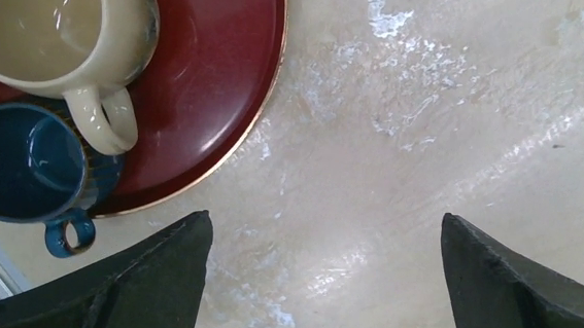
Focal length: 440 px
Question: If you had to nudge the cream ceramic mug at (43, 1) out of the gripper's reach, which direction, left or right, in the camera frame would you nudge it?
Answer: left

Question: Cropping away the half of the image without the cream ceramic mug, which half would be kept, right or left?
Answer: left

